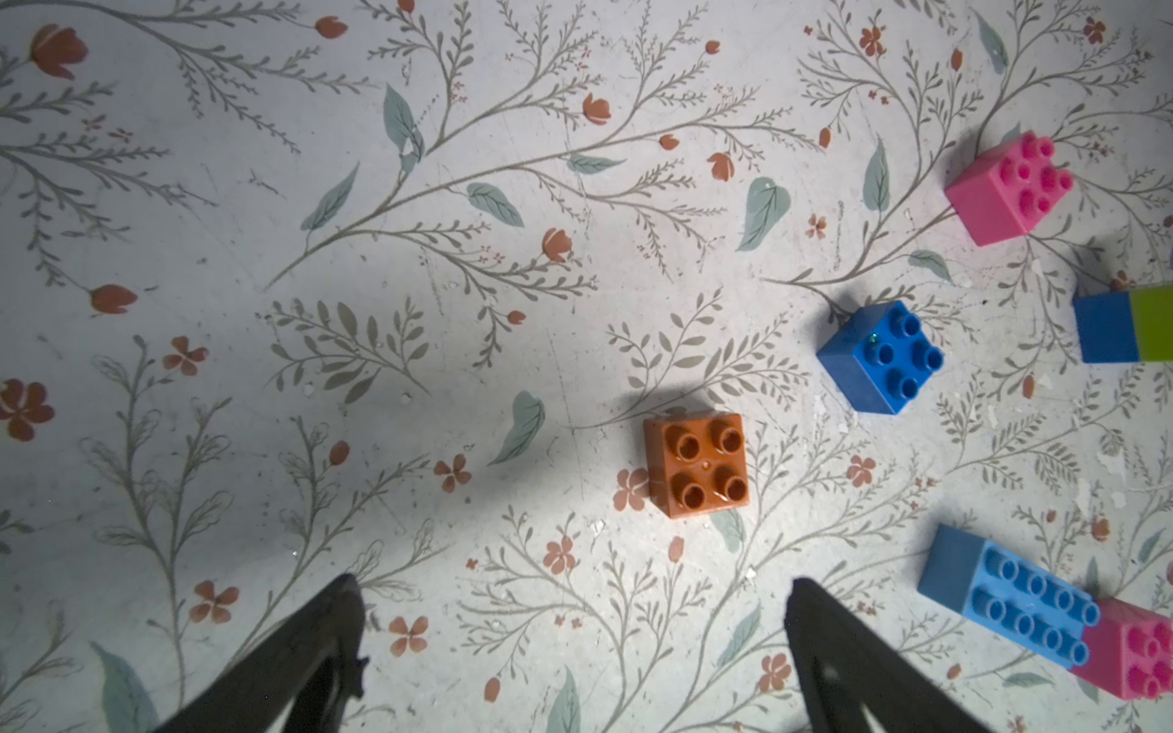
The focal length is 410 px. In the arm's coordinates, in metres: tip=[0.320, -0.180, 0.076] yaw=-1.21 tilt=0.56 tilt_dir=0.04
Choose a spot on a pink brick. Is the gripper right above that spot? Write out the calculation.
Pink brick: at (1012, 187)
Going straight down, the gripper lands at: (555, 520)
Gap right in the picture ≈ 0.192 m
Gap up in the picture ≈ 0.127 m
Picture right, in the arm's axes = (cos(yaw), sin(yaw)) = (cos(-1.21), sin(-1.21)) = (0.353, -0.936)
Picture up, in the arm's axes = (-sin(yaw), cos(yaw)) = (0.936, 0.353)
Move = gap right × picture right + gap up × picture up = 0.192 × (0.353, -0.936) + 0.127 × (0.936, 0.353) = (0.187, -0.135) m
New position = tip + move = (0.320, -0.180) + (0.187, -0.135) = (0.507, -0.315) m
Distance to move = √(0.187² + (-0.135)²) = 0.231 m
Lined up (within 0.02 m)? 0.231 ≥ 0.02, so no
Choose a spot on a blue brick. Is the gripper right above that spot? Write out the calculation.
Blue brick: at (975, 578)
Going straight down, the gripper lands at: (555, 520)
Gap right in the picture ≈ 0.173 m
Gap up in the picture ≈ -0.027 m
Picture right, in the arm's axes = (cos(yaw), sin(yaw)) = (cos(-1.21), sin(-1.21)) = (0.353, -0.936)
Picture up, in the arm's axes = (-sin(yaw), cos(yaw)) = (0.936, 0.353)
Move = gap right × picture right + gap up × picture up = 0.173 × (0.353, -0.936) + (-0.027) × (0.936, 0.353) = (0.036, -0.171) m
New position = tip + move = (0.320, -0.180) + (0.036, -0.171) = (0.356, -0.351) m
Distance to move = √(0.036² + (-0.171)²) = 0.175 m
Lined up (within 0.02 m)? 0.175 ≥ 0.02, so no
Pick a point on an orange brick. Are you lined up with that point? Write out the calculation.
Orange brick: at (694, 444)
Going straight down, the gripper lands at: (555, 520)
Gap right in the picture ≈ 0.045 m
Gap up in the picture ≈ 0.029 m
Picture right, in the arm's axes = (cos(yaw), sin(yaw)) = (cos(-1.21), sin(-1.21)) = (0.353, -0.936)
Picture up, in the arm's axes = (-sin(yaw), cos(yaw)) = (0.936, 0.353)
Move = gap right × picture right + gap up × picture up = 0.045 × (0.353, -0.936) + 0.029 × (0.936, 0.353) = (0.043, -0.032) m
New position = tip + move = (0.320, -0.180) + (0.043, -0.032) = (0.363, -0.212) m
Distance to move = √(0.043² + (-0.032)²) = 0.054 m
Lined up (within 0.02 m)? 0.054 ≥ 0.02, so no
